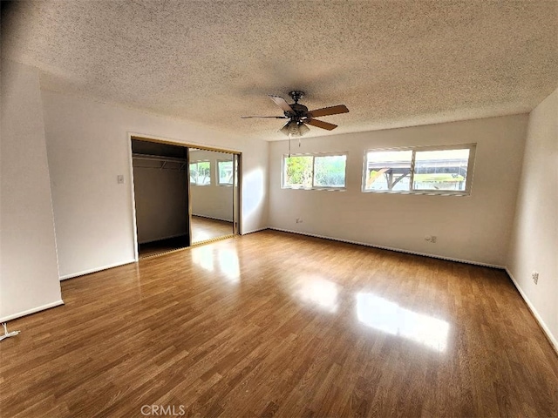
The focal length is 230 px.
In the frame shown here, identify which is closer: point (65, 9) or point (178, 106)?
point (65, 9)

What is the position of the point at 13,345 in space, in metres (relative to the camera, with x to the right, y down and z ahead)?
(-2.13, 1.10, 1.83)

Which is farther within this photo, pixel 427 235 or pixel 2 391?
pixel 427 235

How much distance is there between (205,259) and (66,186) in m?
2.09

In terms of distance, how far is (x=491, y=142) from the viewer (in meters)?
3.49

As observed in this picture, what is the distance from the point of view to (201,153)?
714 cm

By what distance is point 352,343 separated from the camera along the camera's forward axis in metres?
1.92

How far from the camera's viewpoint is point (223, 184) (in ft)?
22.7

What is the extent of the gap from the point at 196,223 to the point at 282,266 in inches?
157

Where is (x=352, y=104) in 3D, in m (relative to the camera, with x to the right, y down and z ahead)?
(0.98, -1.38, 3.01)

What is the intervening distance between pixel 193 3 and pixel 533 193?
403cm

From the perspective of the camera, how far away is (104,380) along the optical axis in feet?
4.98

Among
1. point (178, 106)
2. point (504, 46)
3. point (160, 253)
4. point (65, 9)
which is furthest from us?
point (160, 253)

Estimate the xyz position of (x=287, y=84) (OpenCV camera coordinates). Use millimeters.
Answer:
(87, -1308, 2375)

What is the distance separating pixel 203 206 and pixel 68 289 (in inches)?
194

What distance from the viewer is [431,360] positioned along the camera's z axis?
174cm

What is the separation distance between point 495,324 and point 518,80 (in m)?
2.39

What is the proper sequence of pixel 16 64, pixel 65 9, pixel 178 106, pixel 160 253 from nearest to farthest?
pixel 65 9, pixel 16 64, pixel 178 106, pixel 160 253

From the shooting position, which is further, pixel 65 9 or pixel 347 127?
pixel 347 127

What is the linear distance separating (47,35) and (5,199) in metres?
1.46

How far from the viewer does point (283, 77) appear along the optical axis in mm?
2223

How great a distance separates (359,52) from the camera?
1812 millimetres

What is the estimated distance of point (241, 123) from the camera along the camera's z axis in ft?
13.2
